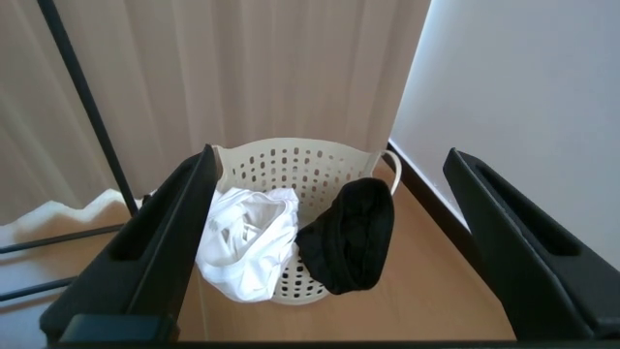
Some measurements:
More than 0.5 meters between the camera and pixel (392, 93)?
Yes.
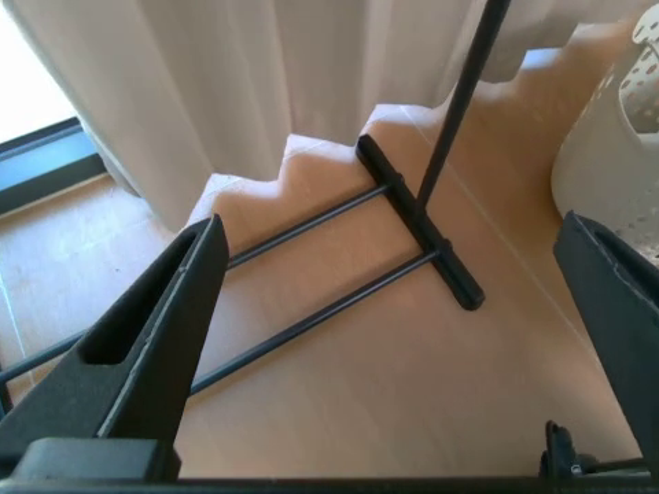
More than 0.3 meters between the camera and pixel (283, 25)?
Yes.
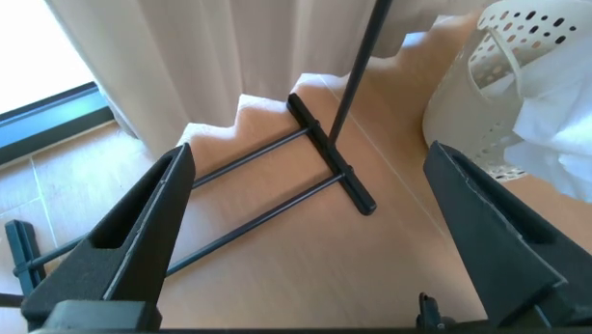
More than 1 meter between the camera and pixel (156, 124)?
No.
